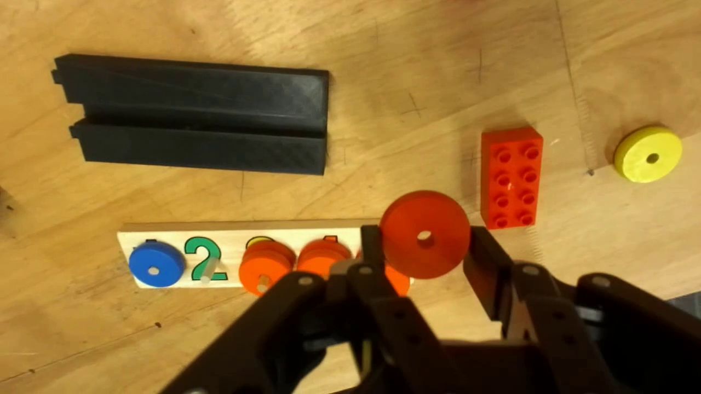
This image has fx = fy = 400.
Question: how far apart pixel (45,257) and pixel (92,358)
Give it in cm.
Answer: About 11.6 centimeters, straight-line.

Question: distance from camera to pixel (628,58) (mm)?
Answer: 228 millimeters from the camera.

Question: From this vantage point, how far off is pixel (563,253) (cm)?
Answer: Pixel (563,253) sits about 30.0 centimeters away.

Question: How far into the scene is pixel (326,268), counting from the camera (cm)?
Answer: The depth is 27.2 centimeters.

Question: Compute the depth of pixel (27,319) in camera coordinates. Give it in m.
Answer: The camera is 0.343 meters from pixel (27,319).

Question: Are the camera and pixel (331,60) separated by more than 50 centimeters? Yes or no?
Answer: no

